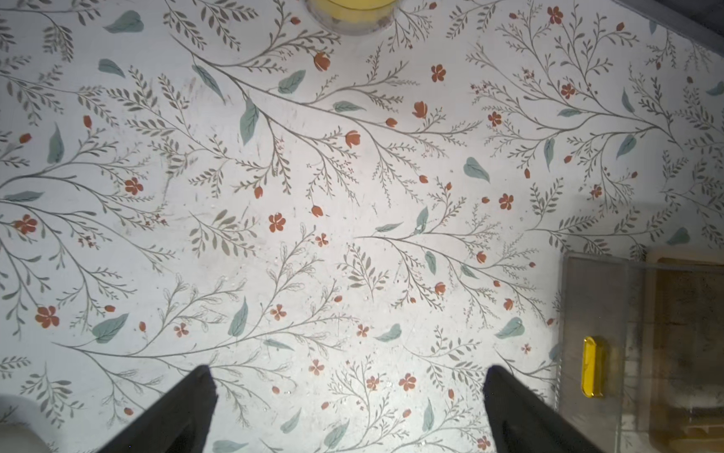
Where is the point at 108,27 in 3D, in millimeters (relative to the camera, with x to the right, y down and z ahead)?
(-222, -162, 230)

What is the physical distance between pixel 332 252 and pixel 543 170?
0.777ft

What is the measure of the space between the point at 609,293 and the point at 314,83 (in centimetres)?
31.7

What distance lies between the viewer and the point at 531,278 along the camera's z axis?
308mm

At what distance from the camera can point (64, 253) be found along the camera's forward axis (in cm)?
23.0

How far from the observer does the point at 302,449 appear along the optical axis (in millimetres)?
271

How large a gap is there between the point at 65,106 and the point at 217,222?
0.511 ft

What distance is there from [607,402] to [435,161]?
24.5 cm

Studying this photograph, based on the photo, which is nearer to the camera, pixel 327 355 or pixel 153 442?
pixel 153 442

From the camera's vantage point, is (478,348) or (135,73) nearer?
(135,73)

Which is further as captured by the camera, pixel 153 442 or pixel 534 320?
pixel 534 320

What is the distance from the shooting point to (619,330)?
0.813 ft

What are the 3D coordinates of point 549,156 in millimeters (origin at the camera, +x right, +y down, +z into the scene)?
(198, -70, 307)

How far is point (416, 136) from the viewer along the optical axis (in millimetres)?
281

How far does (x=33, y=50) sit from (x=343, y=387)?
389 millimetres

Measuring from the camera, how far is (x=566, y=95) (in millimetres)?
309

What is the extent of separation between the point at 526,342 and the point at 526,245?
0.315 feet

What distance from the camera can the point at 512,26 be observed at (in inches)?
11.63

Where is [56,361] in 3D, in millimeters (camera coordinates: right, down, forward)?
(-263, 108, 231)

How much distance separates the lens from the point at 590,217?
318 millimetres

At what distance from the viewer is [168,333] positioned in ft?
0.808
